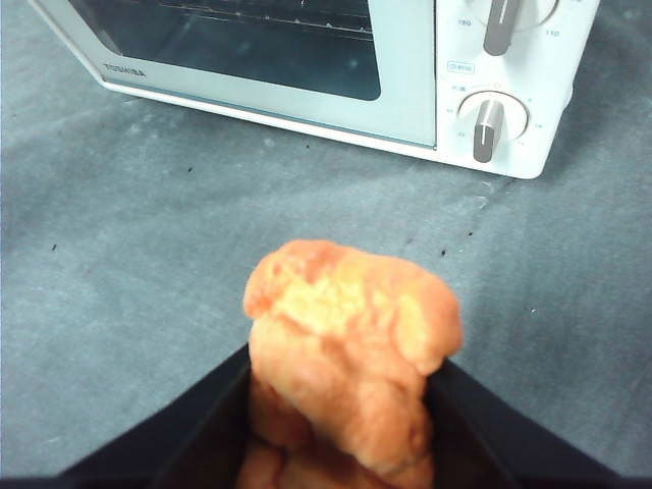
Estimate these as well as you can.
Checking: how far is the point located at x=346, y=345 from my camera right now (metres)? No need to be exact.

0.10 metres

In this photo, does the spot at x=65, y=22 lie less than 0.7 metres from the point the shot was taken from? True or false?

true

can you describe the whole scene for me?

a white toshiba toaster oven with two grey knobs sits on a dark grey surface dotted with a few small dark specks. in the foreground, dark gripper fingers hold a lumpy orange thing that's out of focus.

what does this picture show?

a blurry, lumpy orange object is held between dark gripper fingers above a dark grey surface, with a white toshiba toaster oven behind it.

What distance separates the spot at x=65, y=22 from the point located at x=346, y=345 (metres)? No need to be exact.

0.37 metres

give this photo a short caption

gripper holding orange object near toaster oven

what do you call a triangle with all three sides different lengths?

it's called a scalene triangle.

